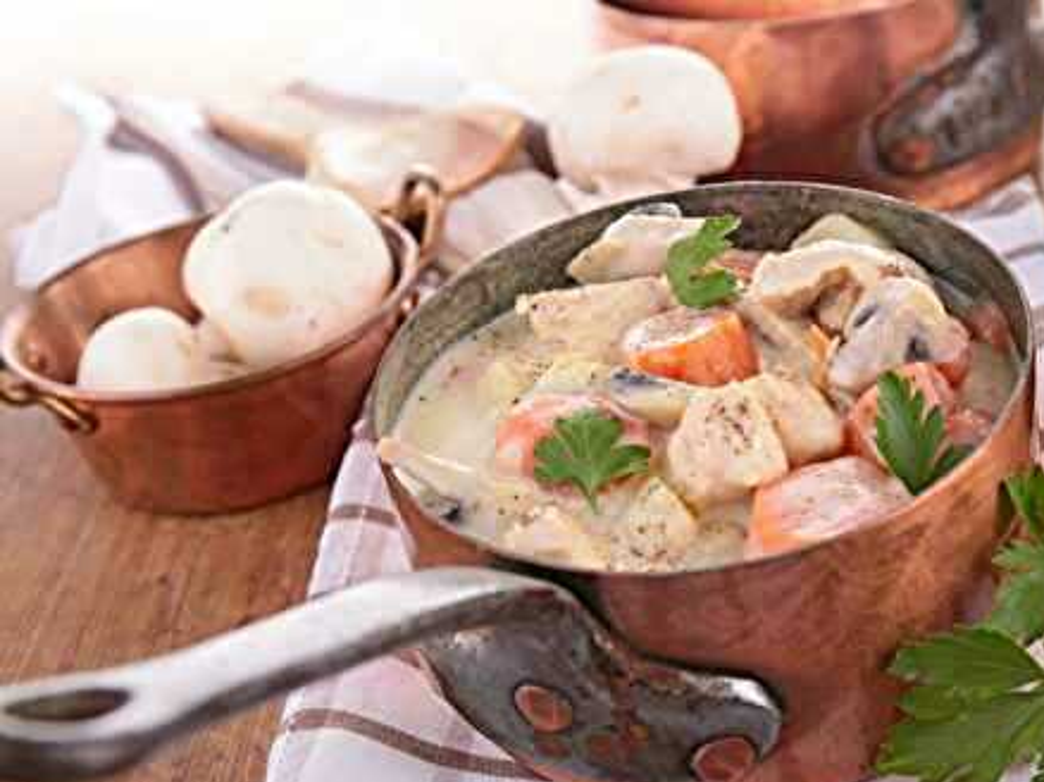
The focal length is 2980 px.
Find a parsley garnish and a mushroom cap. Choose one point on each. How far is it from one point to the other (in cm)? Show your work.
Parsley garnish: at (914, 435), depth ≈ 60.9 cm
Mushroom cap: at (287, 270), depth ≈ 79.0 cm
Gap in the image plane ≈ 15.3 cm
Depth gap = 79.0 − 60.9 = 18.1 cm
Straight-line distance = √(gap in the image plane² + depth gap²) = √(15.3² + 18.1²) = 23.7 cm
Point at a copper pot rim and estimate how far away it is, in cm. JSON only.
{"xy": [799, 554], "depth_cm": 58.4}
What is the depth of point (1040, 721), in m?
0.599
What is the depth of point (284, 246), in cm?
79.1
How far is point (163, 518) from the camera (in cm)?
80.8
